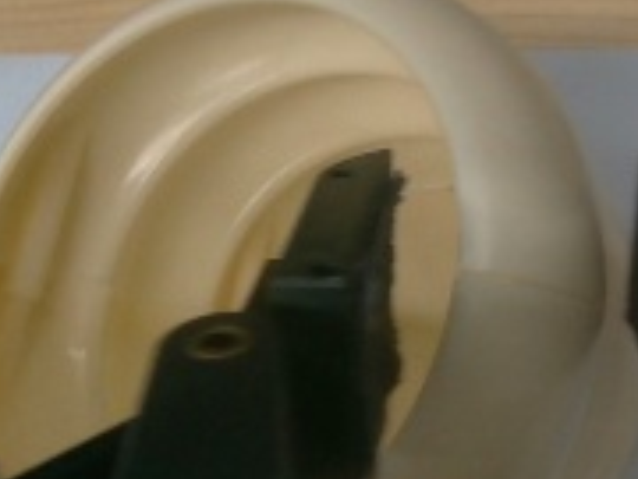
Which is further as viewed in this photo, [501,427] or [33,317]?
[33,317]

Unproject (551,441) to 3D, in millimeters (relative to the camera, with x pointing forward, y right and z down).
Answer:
(85, 26, 23)

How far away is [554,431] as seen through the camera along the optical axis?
0.086 metres

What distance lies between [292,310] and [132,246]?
8.2 cm

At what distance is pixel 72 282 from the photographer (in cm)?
14.1

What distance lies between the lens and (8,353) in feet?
0.423

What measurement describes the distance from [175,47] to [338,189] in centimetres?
5.3

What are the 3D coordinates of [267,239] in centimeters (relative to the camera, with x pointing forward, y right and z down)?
(16.9, -1.0, 0.0)

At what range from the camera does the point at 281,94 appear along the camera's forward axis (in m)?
0.146

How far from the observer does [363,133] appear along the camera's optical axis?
161mm

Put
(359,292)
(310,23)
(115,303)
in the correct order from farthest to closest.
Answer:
(115,303), (310,23), (359,292)

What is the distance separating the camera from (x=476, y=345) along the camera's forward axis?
89mm

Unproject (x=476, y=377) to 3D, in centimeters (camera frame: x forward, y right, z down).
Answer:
(9.0, 1.9, 1.6)

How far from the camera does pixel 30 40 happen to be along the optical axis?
0.332 metres

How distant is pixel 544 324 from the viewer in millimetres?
90

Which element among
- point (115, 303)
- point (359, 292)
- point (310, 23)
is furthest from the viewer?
point (115, 303)

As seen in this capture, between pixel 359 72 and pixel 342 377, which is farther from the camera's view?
pixel 359 72

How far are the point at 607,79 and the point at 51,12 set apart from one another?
0.239 metres

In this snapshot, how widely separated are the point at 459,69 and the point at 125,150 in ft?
0.229

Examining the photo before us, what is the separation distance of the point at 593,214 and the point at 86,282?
0.092 m

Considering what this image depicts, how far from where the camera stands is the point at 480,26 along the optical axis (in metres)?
0.101

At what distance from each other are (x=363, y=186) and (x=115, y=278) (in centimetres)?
6.8

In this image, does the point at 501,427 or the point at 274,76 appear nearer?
the point at 501,427
